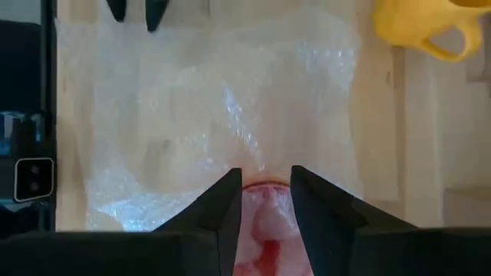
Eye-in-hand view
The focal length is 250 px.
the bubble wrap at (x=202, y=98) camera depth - 11.5 inches
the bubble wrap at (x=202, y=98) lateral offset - 2.4 inches to the left
